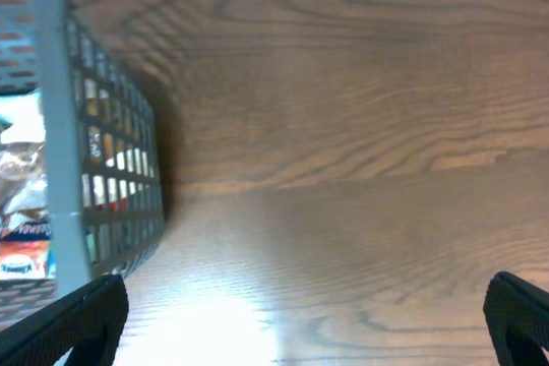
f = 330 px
- 18 cm forward along the gripper axis — would that still leave it short of the basket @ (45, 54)?
= no
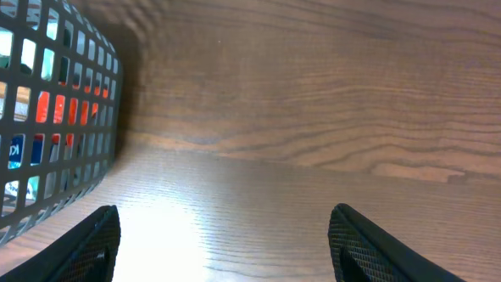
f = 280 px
- 11 cm forward along the gripper axis — would that still leave it short of the basket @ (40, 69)?
= yes
